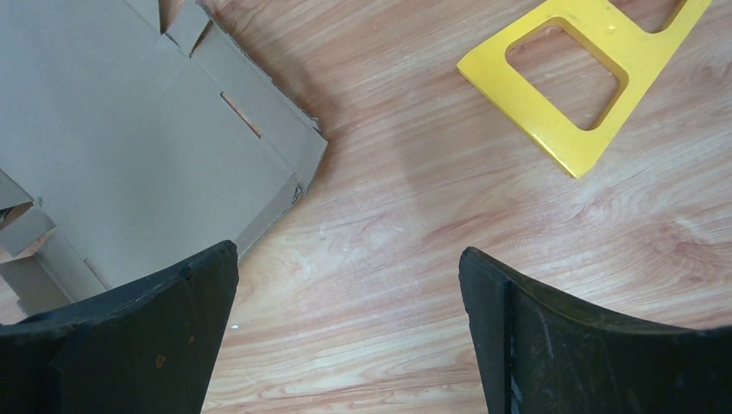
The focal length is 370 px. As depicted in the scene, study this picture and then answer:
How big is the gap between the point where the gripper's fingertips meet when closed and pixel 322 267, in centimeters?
13.7

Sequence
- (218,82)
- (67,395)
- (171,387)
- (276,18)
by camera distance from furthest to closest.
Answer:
1. (218,82)
2. (276,18)
3. (171,387)
4. (67,395)

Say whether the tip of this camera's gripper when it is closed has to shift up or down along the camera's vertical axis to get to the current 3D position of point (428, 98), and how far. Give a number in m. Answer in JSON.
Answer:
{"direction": "up", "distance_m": 0.087}

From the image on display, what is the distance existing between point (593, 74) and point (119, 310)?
0.799 feet

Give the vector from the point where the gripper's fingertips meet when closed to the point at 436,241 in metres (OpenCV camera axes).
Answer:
(0.056, 0.007, 0.101)

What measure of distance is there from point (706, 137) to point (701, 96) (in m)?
0.022

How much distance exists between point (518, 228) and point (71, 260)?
15.97 inches

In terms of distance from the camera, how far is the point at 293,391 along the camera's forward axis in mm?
305

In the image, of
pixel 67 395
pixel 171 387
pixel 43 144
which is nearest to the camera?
pixel 67 395

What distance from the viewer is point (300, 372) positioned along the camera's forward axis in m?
0.300

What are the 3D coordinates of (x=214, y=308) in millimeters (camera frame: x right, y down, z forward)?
(-50, 35, 125)

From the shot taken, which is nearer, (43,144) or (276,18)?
(276,18)

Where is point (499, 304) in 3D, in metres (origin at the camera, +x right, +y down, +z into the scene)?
(0.038, 0.028, 0.102)

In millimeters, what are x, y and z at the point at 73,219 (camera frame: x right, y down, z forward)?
(-282, 14, 358)

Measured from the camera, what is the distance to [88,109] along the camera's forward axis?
0.336m

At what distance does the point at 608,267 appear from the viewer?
8.61 inches

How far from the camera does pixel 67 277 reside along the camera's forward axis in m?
0.353

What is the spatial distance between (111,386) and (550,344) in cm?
9.0

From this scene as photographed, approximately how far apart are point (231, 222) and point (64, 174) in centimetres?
19.1

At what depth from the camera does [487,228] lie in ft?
0.782

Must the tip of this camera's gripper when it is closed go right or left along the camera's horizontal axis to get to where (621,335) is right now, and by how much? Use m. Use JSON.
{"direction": "right", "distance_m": 0.045}

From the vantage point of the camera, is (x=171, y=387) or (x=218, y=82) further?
(x=218, y=82)

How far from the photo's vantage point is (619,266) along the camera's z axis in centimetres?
21.7

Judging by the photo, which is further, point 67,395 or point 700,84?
point 700,84

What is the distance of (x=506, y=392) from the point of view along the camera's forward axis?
0.098 m

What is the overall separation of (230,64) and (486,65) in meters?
0.189

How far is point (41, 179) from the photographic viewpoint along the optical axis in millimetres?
354
